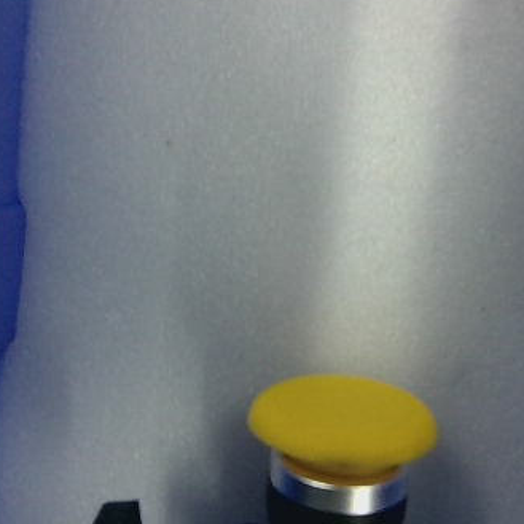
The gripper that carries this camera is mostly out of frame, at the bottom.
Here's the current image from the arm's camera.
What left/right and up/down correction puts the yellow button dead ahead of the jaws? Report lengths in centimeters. right: 0.2, up: 2.2
